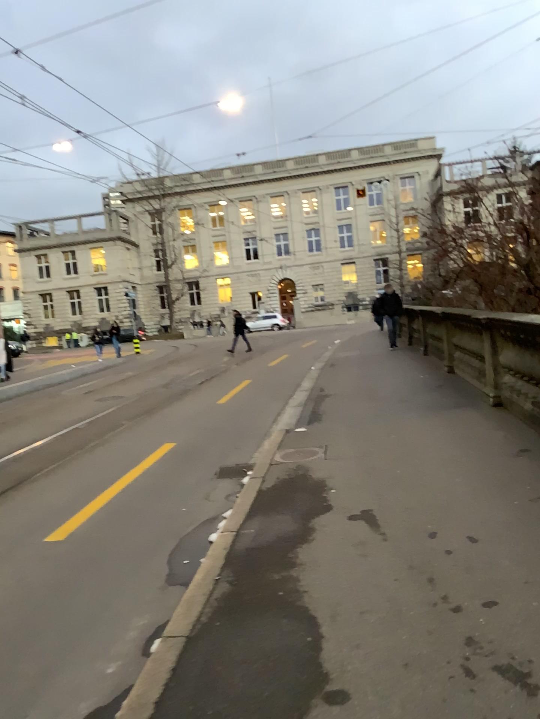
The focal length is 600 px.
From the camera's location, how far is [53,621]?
3334 mm

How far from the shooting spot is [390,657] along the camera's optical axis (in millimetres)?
2434

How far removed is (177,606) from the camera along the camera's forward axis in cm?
306

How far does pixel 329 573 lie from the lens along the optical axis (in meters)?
3.26

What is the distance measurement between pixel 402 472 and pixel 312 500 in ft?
2.80

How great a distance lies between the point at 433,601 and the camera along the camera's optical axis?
2.81 metres

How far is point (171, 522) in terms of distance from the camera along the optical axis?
4.59 meters

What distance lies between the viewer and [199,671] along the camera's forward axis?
250 cm

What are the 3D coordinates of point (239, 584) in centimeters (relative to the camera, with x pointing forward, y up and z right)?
(330, -129, -16)

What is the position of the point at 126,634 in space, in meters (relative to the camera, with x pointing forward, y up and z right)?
(3.09, -1.47, -0.74)

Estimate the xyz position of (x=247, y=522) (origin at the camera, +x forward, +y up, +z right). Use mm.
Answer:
(4234, -1216, -151)

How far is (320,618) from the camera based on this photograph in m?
2.82

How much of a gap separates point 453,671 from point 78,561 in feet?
8.95

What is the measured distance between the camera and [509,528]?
353cm
